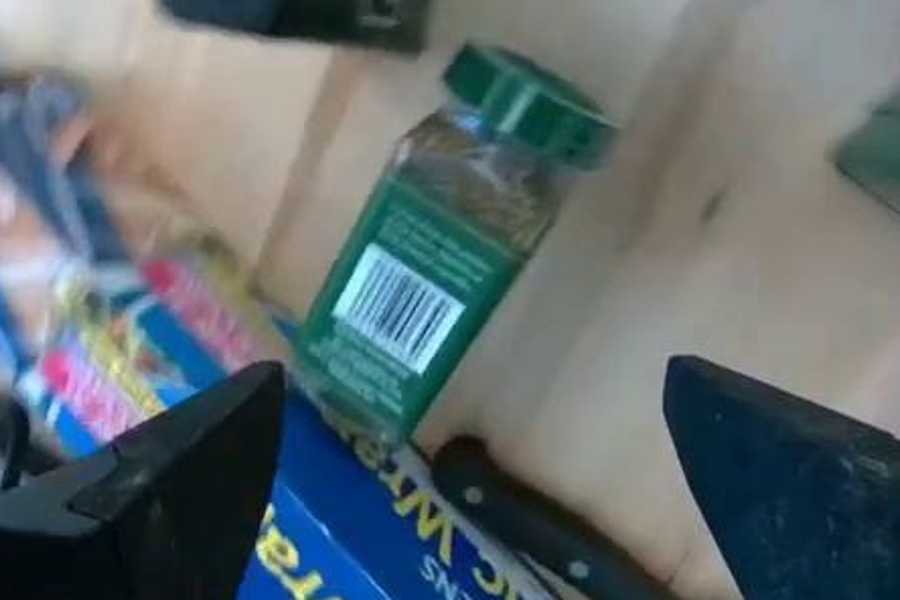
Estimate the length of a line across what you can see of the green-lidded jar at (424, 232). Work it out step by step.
True span ≈ 3.9 cm
Edges: (371, 197), (508, 288)
Span in pixels = sqrt((508 - 371)^2 + (288 - 197)^2) = 164 px
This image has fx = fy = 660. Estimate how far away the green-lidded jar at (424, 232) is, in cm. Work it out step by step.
Depth = focal length * true span / span in pixels = 660 * 3.9 / 164 = 15.7 cm
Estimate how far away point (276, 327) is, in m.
0.218
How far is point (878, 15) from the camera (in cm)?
15.2
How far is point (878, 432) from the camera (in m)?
0.073
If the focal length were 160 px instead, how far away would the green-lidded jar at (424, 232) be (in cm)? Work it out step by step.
Depth = focal length * true span / span in pixels = 160 * 3.9 / 164 = 3.8 cm
